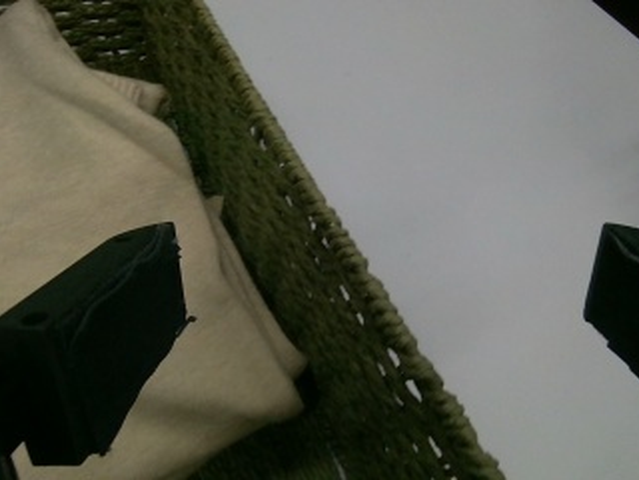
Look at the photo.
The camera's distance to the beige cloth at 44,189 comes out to 19 centimeters.
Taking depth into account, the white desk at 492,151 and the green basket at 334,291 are 26 centimeters apart.
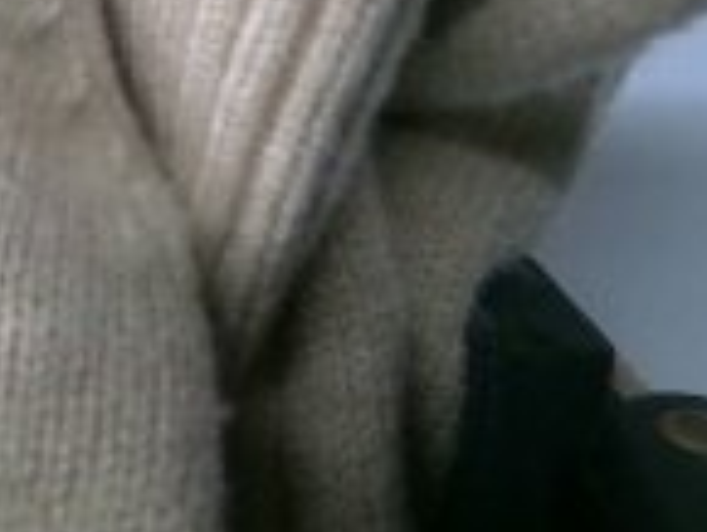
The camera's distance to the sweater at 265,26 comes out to 6 centimeters.
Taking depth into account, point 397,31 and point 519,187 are 2 centimeters apart.
